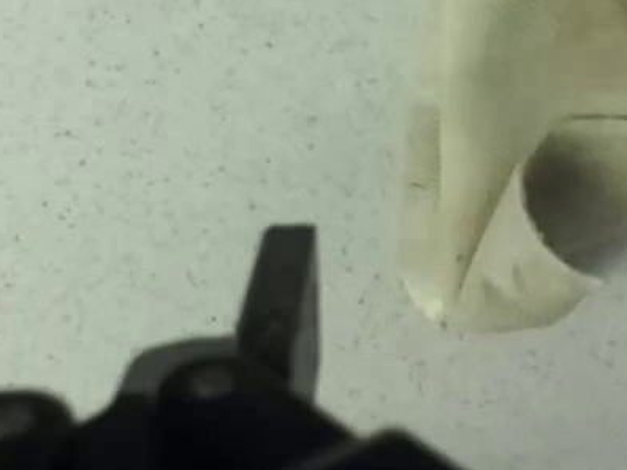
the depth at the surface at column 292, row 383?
130 mm.
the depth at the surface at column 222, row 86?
334 mm.
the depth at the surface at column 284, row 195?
352 mm.
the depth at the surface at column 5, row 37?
337 mm.
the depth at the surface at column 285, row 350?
129 mm.
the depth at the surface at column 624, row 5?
273 mm.
